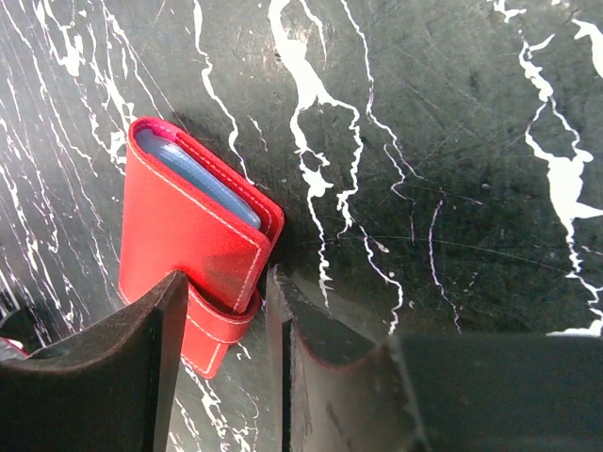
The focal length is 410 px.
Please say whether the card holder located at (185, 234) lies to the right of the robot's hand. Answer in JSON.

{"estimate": false}

